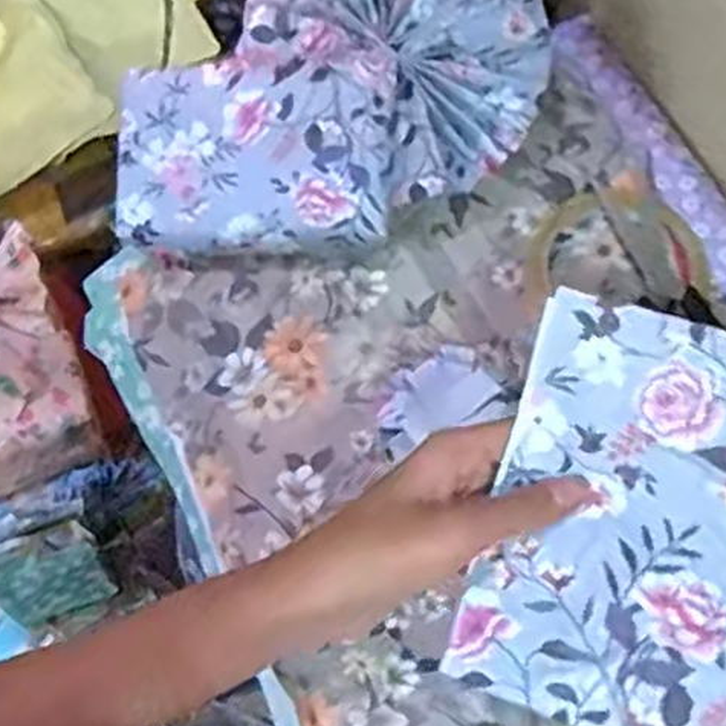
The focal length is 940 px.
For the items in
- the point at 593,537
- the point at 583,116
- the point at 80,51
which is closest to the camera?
the point at 593,537

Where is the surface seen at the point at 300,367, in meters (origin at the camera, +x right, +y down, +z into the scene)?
(-0.036, 0.003, 0.521)

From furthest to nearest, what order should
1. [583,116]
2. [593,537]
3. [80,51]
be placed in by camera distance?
[80,51]
[583,116]
[593,537]

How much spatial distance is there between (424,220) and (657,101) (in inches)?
6.61

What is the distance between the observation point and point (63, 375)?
2.518 feet

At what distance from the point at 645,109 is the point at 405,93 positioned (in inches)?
6.51

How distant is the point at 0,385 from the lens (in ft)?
2.38

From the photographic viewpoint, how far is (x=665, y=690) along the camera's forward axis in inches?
13.69

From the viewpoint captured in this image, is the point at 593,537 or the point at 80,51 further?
the point at 80,51

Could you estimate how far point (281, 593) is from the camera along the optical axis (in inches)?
14.03

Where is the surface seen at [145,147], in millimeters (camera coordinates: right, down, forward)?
(-122, -120, 519)

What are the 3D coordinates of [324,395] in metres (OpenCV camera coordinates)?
(-0.022, 0.018, 0.513)

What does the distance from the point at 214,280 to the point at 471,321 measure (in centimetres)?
14.9

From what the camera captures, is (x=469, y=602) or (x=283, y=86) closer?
(x=469, y=602)

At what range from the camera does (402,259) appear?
1.796ft

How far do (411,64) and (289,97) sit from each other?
0.07m

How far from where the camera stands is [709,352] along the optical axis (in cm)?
37.4

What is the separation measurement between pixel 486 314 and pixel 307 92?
15.5 centimetres

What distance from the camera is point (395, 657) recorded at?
460 mm

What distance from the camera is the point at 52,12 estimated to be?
1030mm

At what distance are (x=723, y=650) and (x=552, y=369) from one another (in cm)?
11.6

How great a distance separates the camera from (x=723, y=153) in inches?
22.60

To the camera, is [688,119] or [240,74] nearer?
[240,74]
